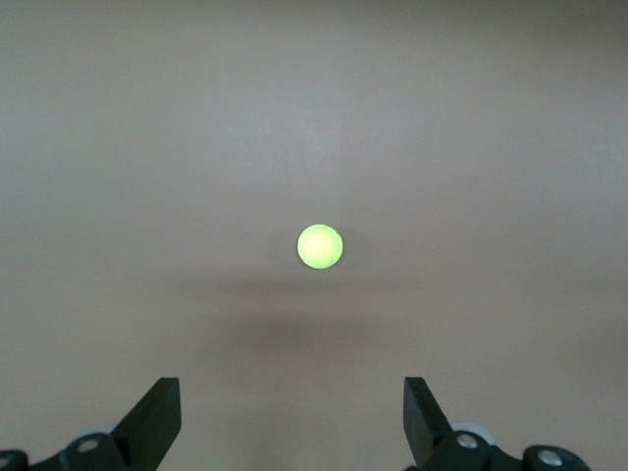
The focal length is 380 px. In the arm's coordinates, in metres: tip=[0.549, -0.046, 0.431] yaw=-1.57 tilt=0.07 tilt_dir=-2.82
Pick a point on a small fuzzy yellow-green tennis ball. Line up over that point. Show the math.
Small fuzzy yellow-green tennis ball: at (319, 245)
Going straight down, the gripper lands at: (304, 241)
Error right in the image ≈ 0.022 m
Error up in the image ≈ -0.005 m
Image right, in the arm's axes = (cos(yaw), sin(yaw)) = (cos(-1.57), sin(-1.57)) = (0.001, -1.000)
Image up, in the arm's axes = (-sin(yaw), cos(yaw)) = (1.000, 0.001)
Move = error right * image right + error up * image up = 0.022 * (0.001, -1.000) + (-0.005) * (1.000, 0.001) = (-0.005, -0.022) m
New position = tip + move = (0.549, -0.046) + (-0.005, -0.022) = (0.544, -0.068) m
Length of the move = sqrt((-0.005)^2 + (-0.022)^2) = 0.023 m
Lined up already (within 0.02 m)? 0.023 >= 0.02, so no
